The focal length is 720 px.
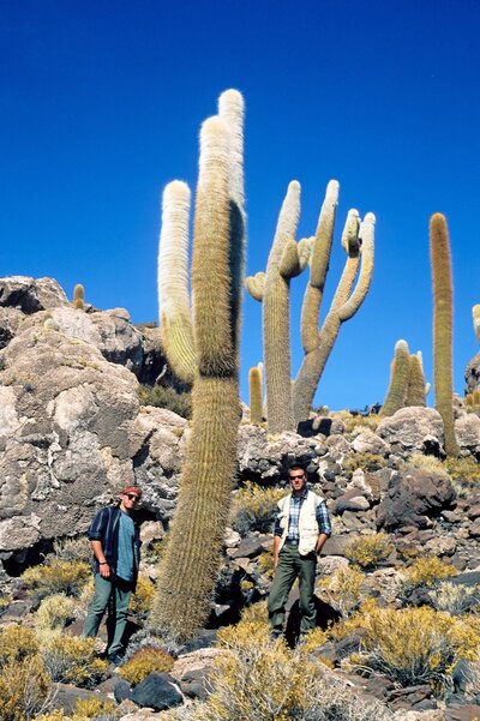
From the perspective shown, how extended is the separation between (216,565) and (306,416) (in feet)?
33.1

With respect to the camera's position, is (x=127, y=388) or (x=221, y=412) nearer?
(x=221, y=412)

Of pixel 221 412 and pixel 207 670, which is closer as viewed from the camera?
pixel 207 670

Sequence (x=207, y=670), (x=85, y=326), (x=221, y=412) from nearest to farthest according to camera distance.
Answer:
(x=207, y=670) → (x=221, y=412) → (x=85, y=326)

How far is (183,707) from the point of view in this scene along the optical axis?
16.1ft

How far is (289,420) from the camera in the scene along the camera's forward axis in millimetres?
15125

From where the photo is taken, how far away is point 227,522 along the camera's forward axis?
7.42 meters

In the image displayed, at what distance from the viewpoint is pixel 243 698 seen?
12.9 ft

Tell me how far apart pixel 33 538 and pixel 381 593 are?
4.56 meters

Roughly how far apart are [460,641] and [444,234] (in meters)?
11.1

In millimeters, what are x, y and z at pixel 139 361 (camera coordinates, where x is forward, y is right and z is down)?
(21531, -3014, 36)

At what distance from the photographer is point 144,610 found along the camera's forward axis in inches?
312

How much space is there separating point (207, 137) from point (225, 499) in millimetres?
4187

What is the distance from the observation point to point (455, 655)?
17.4 feet

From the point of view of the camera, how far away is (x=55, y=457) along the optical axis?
32.8 feet

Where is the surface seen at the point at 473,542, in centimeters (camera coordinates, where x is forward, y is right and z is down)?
(1018, 332, 259)

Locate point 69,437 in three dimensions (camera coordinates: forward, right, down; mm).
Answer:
(10164, -2428, 1091)

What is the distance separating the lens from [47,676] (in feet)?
16.3

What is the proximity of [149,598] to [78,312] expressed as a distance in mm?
12932

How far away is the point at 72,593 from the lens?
28.4 feet

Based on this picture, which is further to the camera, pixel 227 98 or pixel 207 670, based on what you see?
pixel 227 98

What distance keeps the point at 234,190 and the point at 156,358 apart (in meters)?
14.4

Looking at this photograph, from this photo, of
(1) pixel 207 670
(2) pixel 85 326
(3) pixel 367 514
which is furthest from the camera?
(2) pixel 85 326
